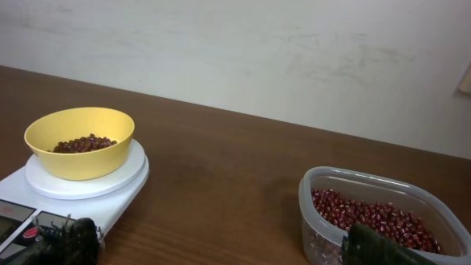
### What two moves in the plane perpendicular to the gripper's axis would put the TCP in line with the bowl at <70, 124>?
Left by 21.3cm, down by 5.9cm

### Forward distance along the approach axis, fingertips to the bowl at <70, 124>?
25.9cm

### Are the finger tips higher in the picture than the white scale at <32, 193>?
No

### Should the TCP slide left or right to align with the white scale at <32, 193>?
Left

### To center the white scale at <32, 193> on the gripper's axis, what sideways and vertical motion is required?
Left by 22.0cm, down by 10.9cm

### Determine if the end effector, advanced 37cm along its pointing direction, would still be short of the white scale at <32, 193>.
No

